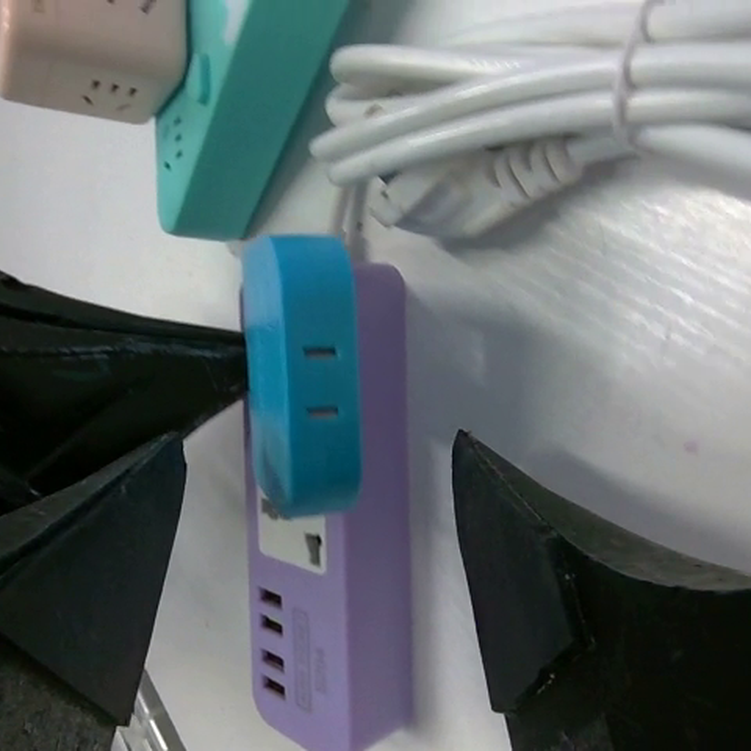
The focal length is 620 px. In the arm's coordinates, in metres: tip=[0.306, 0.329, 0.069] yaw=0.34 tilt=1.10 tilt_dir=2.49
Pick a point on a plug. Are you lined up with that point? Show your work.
Plug: pixel (302, 377)
Where the gripper would land, going straight down: (316, 448)
Gap right in the picture: about 0.013 m (measured parallel to the ground, though from here the point appears left of the landing spot)
Gap up in the picture: about 0.018 m
Picture right, in the arm's axes = (cos(yaw), sin(yaw)) = (cos(0.34), sin(0.34)) = (0.943, 0.333)
Picture up, in the arm's axes = (-sin(yaw), cos(yaw)) = (-0.333, 0.943)
Move = gap right * picture right + gap up * picture up = 0.013 * (0.943, 0.333) + 0.018 * (-0.333, 0.943) = (0.006, 0.021) m
New position = tip + move = (0.306, 0.329) + (0.006, 0.021) = (0.312, 0.350) m
Length of the move = sqrt(0.006^2 + 0.021^2) = 0.022 m
Lined up (within 0.02 m)? 0.022 >= 0.02, so no
